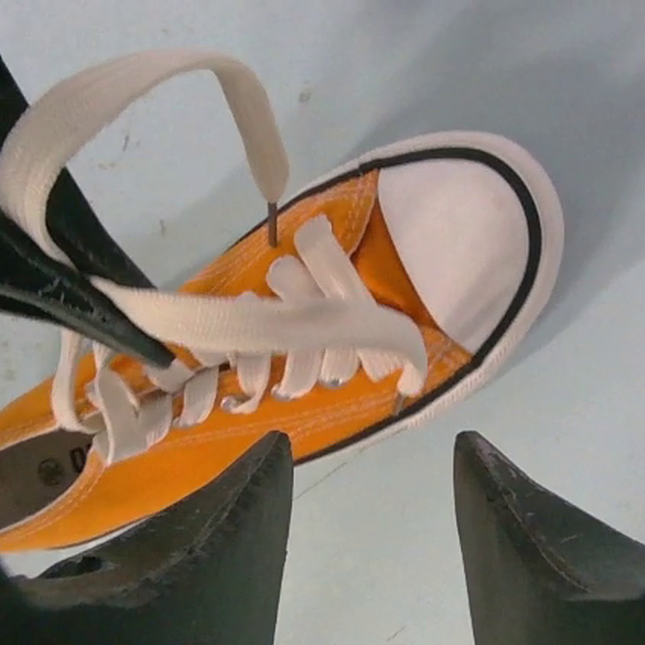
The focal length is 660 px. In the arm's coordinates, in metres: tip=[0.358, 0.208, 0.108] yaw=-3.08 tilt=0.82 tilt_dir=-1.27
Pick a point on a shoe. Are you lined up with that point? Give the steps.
Shoe: pixel (422, 297)
Spot straight below the gripper: (423, 401)
Gap right in the picture ≈ 0.002 m
Gap up in the picture ≈ 0.034 m
Picture right, in the arm's axes = (cos(yaw), sin(yaw)) = (cos(-3.08), sin(-3.08)) = (-0.998, -0.062)
Picture up, in the arm's axes = (-sin(yaw), cos(yaw)) = (0.062, -0.998)
Move = gap right × picture right + gap up × picture up = 0.002 × (-0.998, -0.062) + 0.034 × (0.062, -0.998) = (0.000, -0.034) m
Goal = tip + move = (0.358, 0.208) + (0.000, -0.034) = (0.358, 0.174) m
Distance to move = √(0.000² + (-0.034)²) = 0.034 m
Lined up (within 0.02 m)? 0.034 ≥ 0.02, so no
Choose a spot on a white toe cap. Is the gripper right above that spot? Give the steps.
White toe cap: pixel (449, 201)
Spot straight below the gripper: (423, 401)
Gap right in the picture ≈ 0.011 m
Gap up in the picture ≈ 0.061 m
Picture right, in the arm's axes = (cos(yaw), sin(yaw)) = (cos(-3.08), sin(-3.08)) = (-0.998, -0.062)
Picture up, in the arm's axes = (-sin(yaw), cos(yaw)) = (0.062, -0.998)
Move = gap right × picture right + gap up × picture up = 0.011 × (-0.998, -0.062) + 0.061 × (0.062, -0.998) = (-0.007, -0.062) m
Goal = tip + move = (0.358, 0.208) + (-0.007, -0.062) = (0.351, 0.146) m
Distance to move = √((-0.007)² + (-0.062)²) = 0.062 m
Lined up (within 0.02 m)? 0.062 ≥ 0.02, so no
